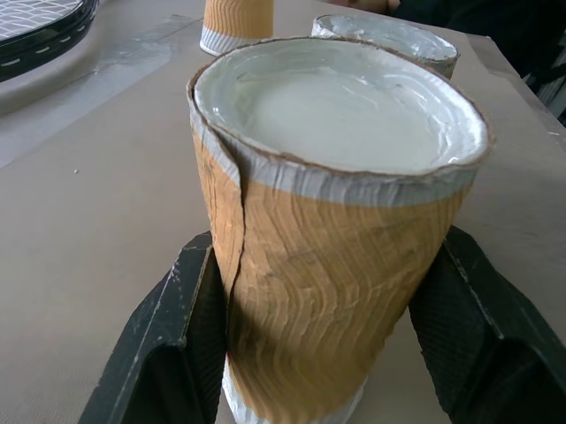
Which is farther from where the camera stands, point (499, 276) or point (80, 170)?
point (80, 170)

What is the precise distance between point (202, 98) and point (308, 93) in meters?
0.025

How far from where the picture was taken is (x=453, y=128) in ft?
0.235

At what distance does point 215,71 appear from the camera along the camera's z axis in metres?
0.076

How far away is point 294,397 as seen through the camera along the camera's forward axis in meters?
0.076

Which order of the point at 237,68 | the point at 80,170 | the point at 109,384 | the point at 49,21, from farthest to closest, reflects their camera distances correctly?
the point at 49,21 > the point at 80,170 > the point at 237,68 > the point at 109,384

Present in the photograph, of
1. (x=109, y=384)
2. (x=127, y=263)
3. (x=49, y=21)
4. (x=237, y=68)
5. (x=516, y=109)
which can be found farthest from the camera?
(x=516, y=109)

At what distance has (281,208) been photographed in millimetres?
54

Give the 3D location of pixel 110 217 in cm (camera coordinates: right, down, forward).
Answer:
(-6.9, 0.2, 13.8)

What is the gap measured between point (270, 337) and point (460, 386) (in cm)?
3.7

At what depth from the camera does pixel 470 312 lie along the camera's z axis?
0.062 metres

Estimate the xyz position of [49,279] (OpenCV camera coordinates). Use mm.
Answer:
(-77, 22, 113)

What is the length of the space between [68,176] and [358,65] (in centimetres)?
13.3

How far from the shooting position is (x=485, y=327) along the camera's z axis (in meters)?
0.059

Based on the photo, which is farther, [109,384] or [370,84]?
[370,84]

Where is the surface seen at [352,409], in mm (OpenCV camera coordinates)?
(17, 49, 86)

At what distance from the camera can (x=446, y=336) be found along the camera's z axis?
6.9 cm

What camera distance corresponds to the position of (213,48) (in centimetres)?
27.7

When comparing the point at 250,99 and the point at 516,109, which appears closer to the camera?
the point at 250,99

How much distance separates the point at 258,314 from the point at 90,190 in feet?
0.385

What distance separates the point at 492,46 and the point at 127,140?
2.117ft

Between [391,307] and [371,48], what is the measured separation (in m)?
0.064

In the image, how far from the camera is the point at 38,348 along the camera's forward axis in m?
0.096
